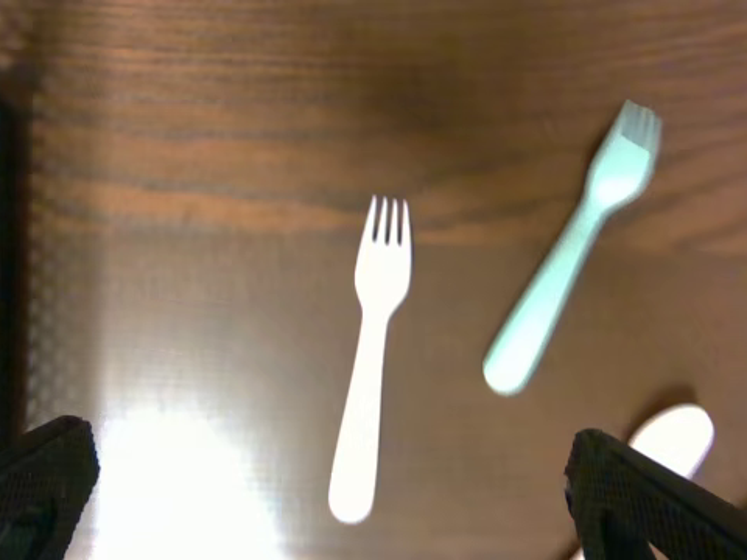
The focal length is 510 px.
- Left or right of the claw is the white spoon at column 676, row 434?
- Right
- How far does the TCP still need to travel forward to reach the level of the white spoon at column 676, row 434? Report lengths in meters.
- 0.128 meters
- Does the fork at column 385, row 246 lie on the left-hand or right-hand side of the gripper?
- Right
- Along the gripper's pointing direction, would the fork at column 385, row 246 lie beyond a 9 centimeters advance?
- Yes
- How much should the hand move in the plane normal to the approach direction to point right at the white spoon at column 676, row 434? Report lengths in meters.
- 0.177 meters right, 0.107 meters down
